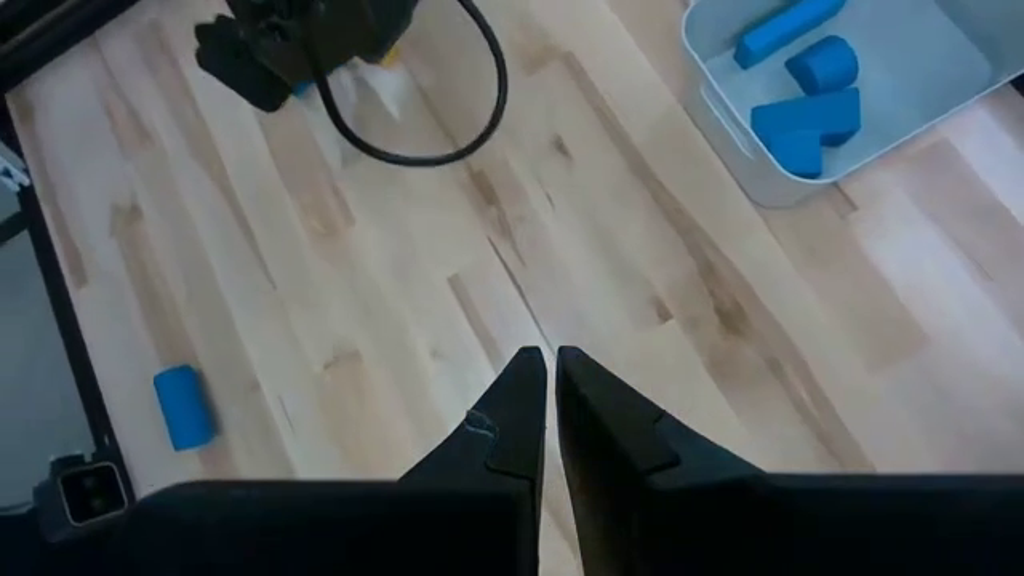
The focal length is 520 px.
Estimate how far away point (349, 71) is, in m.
0.450
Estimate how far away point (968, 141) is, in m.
0.347
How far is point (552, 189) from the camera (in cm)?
39.8
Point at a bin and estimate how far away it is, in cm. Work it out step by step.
Pixel: (940, 47)
Edge pixels: (685, 104), (968, 104)
Apparent size = 968 − 685 = 283 px
True size ≈ 18.6 cm
Distance from the camera = focal length × true size / apparent size = 520 × 18.6 / 283 = 34.2 cm
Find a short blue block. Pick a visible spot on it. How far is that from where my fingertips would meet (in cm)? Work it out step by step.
Where the fingertips would meet: at (559, 374), depth ≈ 10.9 cm
Short blue block: at (823, 69), depth ≈ 35.0 cm
Ahead = object depth − fingertip depth = 35.0 − 10.9 = 24.1 cm
Right of the fingertips ≈ 20.3 cm
Down from the fingertips ≈ -16.6 cm
Distance = √(ahead² + right² + down²) = √(24.1² + 20.3² + (-16.6)²) = 35.6 cm
